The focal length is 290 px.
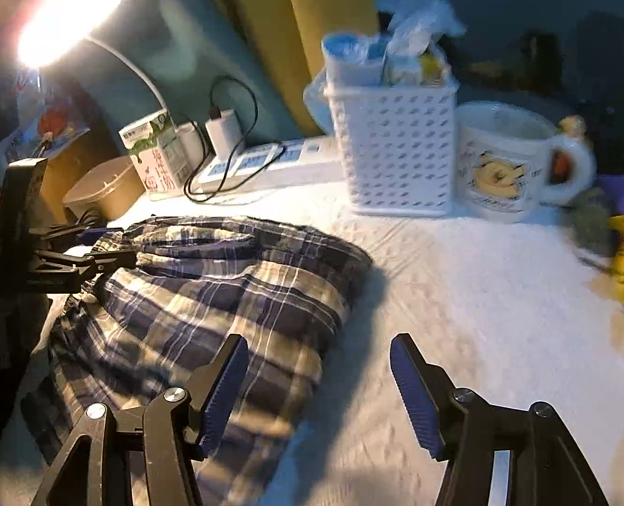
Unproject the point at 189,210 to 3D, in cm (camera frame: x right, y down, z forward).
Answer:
(-15.2, -5.3, 33.3)

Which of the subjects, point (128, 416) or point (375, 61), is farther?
point (375, 61)

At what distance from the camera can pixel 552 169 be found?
19.1cm

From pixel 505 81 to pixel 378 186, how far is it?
1.099ft

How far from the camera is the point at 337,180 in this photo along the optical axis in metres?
0.31

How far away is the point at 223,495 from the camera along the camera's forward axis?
0.319 ft

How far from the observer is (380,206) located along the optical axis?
24.5 centimetres

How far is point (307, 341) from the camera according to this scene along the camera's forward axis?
0.15 metres

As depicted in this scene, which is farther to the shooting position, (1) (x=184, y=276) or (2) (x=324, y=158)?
(2) (x=324, y=158)

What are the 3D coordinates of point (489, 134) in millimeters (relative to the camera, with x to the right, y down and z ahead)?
(132, -91, 174)

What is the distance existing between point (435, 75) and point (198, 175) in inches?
12.85

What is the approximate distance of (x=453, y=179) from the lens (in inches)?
8.52

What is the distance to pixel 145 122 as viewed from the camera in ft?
0.94

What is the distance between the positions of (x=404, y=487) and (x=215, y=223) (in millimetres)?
211

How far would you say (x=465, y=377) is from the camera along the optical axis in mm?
138

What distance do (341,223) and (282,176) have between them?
0.332 feet

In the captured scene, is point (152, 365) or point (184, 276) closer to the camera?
point (152, 365)
